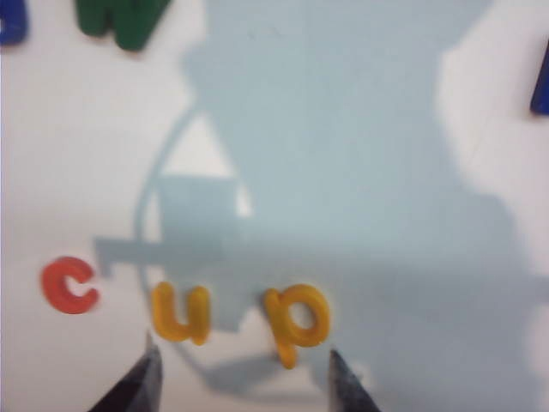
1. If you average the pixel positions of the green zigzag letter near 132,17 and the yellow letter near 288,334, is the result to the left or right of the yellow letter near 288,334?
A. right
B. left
B. left
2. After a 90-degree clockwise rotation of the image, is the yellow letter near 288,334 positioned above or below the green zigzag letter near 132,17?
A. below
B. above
A. below
